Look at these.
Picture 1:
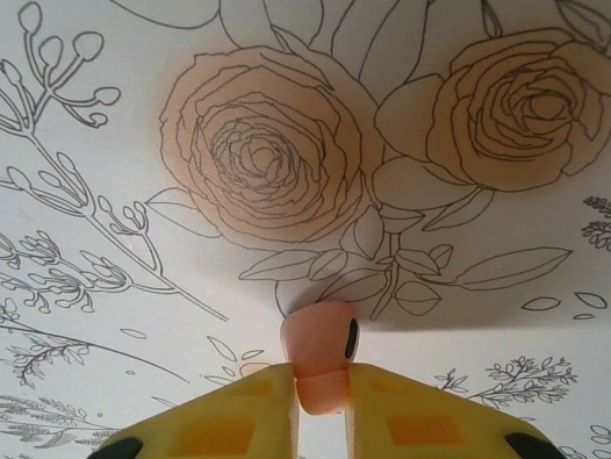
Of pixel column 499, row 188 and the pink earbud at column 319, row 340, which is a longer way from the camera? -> The pink earbud at column 319, row 340
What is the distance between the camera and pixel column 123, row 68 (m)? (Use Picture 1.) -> 0.074 metres
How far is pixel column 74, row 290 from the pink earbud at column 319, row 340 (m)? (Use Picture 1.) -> 0.064 metres
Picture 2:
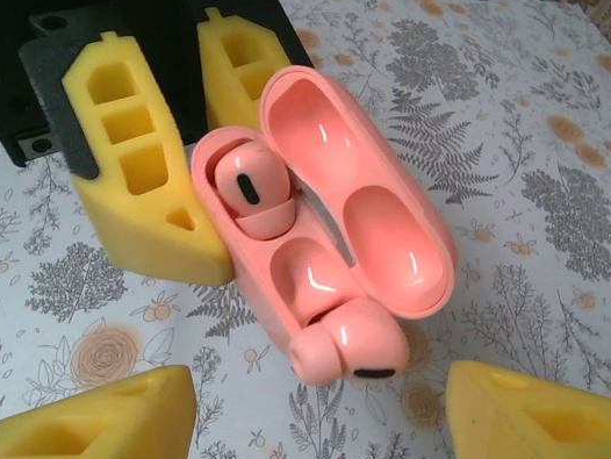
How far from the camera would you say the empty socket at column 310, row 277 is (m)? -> 0.102 metres
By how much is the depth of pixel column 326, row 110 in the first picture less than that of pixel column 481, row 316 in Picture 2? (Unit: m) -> 0.266 metres
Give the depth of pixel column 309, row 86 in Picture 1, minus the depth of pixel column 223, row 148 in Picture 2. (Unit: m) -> -0.035 metres
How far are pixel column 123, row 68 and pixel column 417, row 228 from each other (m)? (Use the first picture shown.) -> 0.057 metres
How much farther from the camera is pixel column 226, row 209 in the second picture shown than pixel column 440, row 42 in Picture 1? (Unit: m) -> 0.039 metres
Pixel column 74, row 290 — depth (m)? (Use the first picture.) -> 0.114 metres
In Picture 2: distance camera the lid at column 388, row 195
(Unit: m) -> 0.091 metres
